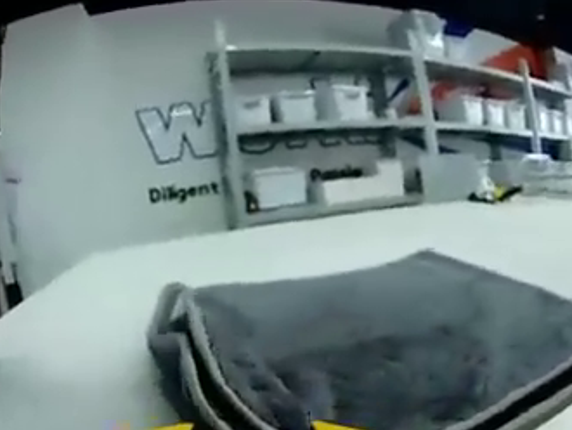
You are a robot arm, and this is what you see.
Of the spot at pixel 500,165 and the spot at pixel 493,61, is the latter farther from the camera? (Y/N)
Y

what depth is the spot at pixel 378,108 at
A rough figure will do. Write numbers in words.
three hundred twenty-three centimetres

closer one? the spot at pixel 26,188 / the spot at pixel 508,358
the spot at pixel 508,358

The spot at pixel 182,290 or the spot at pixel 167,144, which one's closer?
the spot at pixel 182,290

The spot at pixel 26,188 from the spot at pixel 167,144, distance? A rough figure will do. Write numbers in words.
one hundred fourteen centimetres

